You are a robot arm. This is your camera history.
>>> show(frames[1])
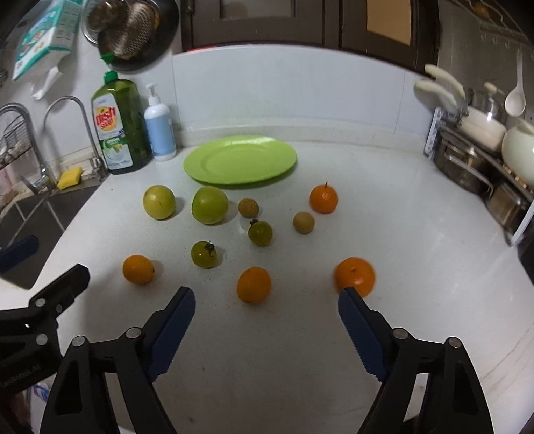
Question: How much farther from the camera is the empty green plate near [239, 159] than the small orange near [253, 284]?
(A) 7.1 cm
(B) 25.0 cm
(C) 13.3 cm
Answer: B

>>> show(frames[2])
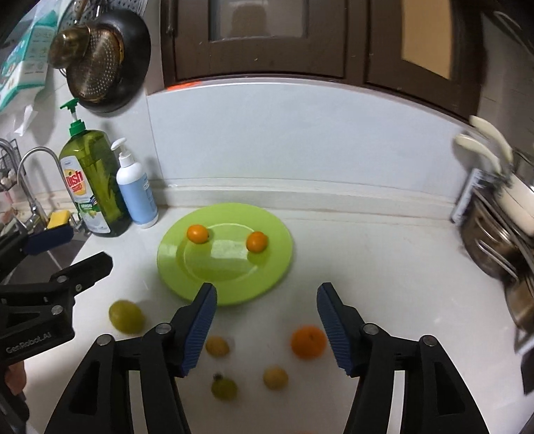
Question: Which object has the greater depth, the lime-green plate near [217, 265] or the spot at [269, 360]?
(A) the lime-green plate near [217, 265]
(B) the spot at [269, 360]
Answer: A

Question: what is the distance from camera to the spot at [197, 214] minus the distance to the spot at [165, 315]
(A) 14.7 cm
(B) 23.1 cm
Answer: A

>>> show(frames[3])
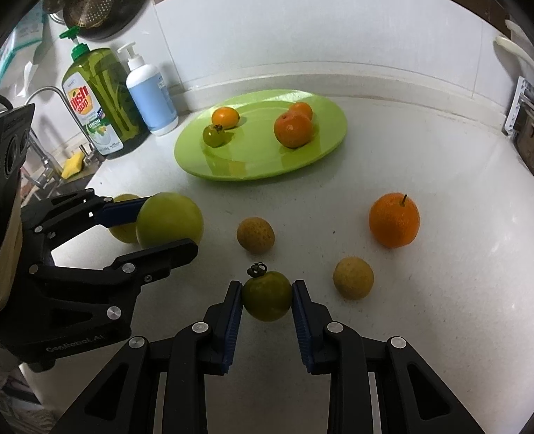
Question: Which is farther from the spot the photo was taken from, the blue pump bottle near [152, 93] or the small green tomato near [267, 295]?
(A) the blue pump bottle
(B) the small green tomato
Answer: A

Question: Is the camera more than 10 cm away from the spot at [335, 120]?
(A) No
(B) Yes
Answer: B

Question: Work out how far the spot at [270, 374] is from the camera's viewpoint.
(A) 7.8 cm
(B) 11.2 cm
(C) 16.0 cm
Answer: B

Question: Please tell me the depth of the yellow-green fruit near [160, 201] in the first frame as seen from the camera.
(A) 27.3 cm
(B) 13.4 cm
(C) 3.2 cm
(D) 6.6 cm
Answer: A

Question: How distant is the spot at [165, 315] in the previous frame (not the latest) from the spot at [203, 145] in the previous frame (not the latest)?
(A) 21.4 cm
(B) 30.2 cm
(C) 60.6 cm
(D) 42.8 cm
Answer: B

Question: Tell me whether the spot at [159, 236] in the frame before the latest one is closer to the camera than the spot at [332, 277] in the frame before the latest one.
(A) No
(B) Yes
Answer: A

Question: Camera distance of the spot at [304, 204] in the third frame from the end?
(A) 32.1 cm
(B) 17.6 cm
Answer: A

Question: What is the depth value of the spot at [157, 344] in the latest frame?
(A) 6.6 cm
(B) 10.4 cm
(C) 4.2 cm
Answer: A

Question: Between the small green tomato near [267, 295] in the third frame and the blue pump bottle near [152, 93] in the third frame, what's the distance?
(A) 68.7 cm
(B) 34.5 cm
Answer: B

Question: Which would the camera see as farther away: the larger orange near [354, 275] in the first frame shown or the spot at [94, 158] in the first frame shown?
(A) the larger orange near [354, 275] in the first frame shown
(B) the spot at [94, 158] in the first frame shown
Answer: B

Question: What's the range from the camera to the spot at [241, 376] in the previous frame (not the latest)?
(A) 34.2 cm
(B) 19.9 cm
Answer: B

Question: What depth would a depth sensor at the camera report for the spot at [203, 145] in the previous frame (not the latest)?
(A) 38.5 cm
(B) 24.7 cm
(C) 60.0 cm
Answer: A

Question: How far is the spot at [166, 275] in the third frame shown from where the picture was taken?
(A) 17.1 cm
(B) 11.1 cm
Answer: B

